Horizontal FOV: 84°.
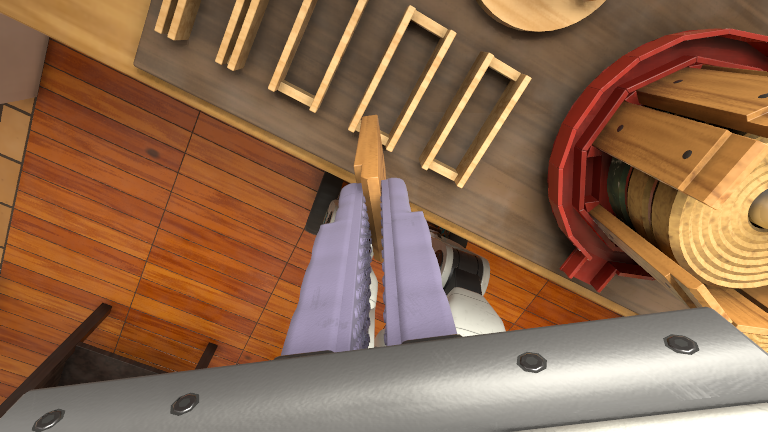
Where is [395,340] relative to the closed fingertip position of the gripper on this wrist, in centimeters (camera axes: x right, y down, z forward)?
(0.6, 3.4, -11.2)

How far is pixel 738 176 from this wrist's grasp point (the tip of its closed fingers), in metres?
0.207

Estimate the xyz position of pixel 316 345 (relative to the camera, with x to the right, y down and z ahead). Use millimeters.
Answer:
(-15, 30, 97)

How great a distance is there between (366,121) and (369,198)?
12.8cm

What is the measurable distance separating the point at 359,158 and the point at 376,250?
0.048m

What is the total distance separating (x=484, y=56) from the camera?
35.8 cm

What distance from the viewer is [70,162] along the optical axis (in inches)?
50.65

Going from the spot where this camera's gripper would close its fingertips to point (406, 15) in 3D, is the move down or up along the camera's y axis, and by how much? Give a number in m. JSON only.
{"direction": "up", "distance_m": 0.154}

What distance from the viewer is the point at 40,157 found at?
4.194 ft

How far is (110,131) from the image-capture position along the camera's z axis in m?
1.252

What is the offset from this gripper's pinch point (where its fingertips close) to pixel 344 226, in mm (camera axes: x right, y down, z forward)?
(-11, 10, -52)

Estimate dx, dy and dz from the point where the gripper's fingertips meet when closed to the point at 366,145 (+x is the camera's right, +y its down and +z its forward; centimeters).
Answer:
(-0.6, -3.3, 2.7)

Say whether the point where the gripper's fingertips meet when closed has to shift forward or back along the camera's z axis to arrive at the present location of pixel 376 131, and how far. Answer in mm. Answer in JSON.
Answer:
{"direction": "forward", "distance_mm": 57}

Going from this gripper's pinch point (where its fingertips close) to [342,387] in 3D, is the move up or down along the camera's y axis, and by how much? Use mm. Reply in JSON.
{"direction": "down", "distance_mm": 34}

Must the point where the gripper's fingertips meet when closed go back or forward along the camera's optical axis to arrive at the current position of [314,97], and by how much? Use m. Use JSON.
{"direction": "forward", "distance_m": 0.174}

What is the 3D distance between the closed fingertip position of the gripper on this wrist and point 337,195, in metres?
0.954

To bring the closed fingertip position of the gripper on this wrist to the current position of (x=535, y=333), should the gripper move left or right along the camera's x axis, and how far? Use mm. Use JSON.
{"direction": "right", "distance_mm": 31}

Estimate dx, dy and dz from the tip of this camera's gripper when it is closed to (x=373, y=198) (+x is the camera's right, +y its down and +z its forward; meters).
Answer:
(-0.001, -0.002, -0.022)

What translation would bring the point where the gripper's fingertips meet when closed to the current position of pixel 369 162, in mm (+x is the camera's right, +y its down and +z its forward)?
(-3, -20, -5)
